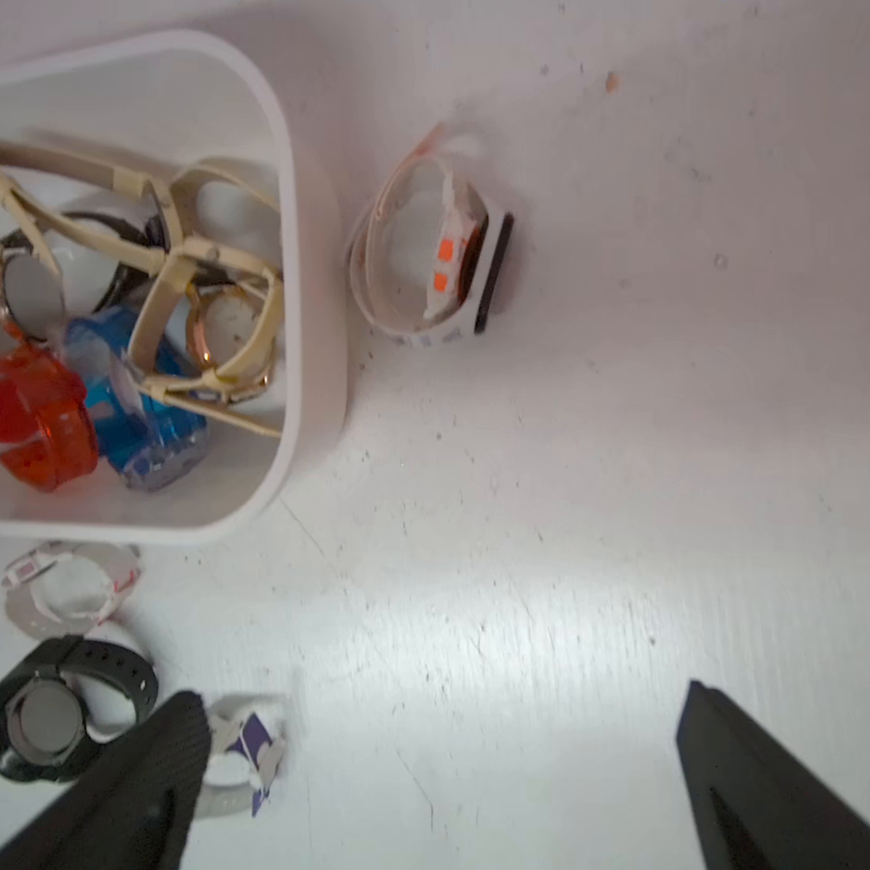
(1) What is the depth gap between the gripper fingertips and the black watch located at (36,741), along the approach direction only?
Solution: Approximately 99 mm
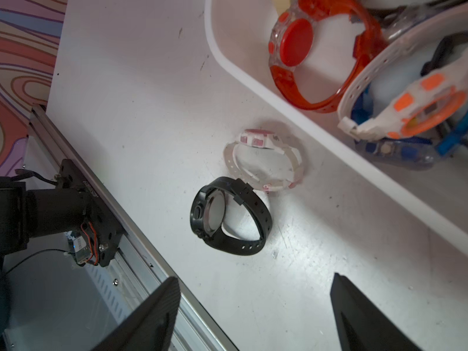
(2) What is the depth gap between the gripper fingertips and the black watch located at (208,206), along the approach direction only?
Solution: Approximately 77 mm
